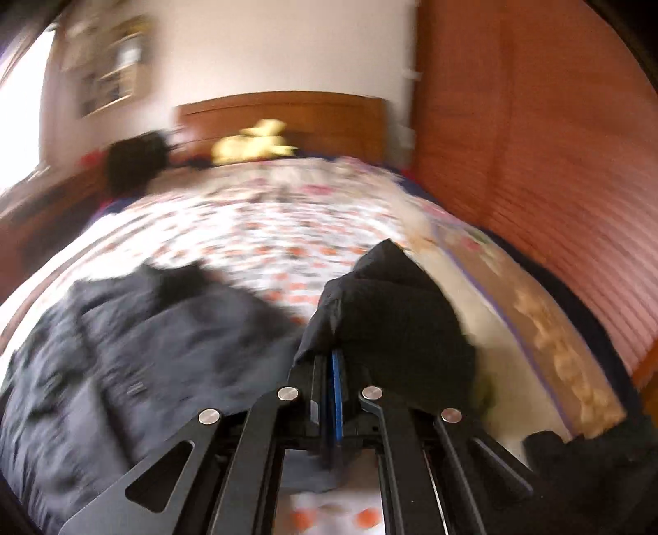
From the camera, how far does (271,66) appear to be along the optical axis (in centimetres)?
124.0

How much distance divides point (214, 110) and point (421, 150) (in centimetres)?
137.6

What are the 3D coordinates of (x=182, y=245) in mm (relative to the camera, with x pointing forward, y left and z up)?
(553, 368, 88)

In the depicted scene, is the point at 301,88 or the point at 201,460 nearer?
the point at 201,460

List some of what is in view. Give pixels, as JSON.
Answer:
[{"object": "lifted jacket sleeve", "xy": [395, 313]}]

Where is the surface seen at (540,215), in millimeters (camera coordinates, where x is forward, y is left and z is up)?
(459, -536, 164)

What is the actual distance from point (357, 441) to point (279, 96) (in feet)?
6.000

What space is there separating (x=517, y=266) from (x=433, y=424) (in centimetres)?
50.0

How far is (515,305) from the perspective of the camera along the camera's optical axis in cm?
32.4

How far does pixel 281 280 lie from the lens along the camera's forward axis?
439mm

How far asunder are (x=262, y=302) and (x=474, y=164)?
85.8 cm

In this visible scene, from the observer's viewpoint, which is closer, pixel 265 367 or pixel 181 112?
pixel 265 367

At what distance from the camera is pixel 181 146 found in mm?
1373

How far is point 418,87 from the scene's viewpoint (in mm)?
1032

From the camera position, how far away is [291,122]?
1.403m

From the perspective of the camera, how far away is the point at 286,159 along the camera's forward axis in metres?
1.276

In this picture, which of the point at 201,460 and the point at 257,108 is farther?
the point at 257,108

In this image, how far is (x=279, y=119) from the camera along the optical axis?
138.9cm
